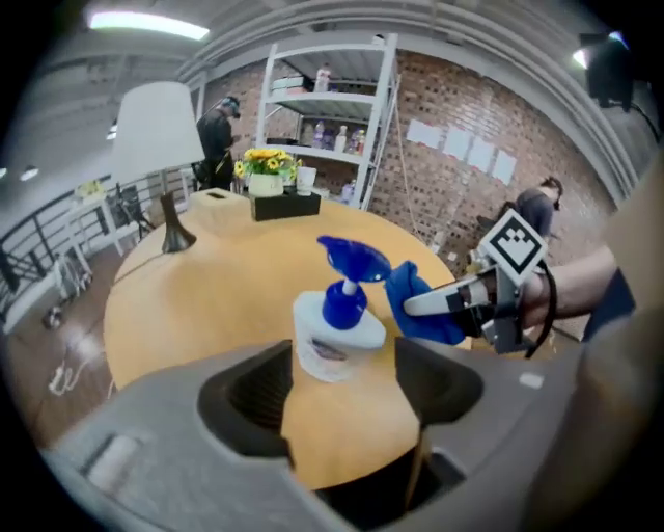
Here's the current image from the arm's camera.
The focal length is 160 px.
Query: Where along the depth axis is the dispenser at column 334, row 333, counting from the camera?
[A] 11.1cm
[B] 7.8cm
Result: A
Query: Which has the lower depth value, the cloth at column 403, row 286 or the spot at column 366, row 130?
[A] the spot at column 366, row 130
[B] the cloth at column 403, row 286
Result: B
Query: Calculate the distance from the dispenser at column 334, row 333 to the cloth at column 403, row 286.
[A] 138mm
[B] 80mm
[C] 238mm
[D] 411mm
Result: A
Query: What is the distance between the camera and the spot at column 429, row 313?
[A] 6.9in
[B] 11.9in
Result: A
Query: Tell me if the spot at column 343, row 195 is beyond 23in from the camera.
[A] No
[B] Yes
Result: B
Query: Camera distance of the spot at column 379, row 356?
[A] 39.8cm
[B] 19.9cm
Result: B
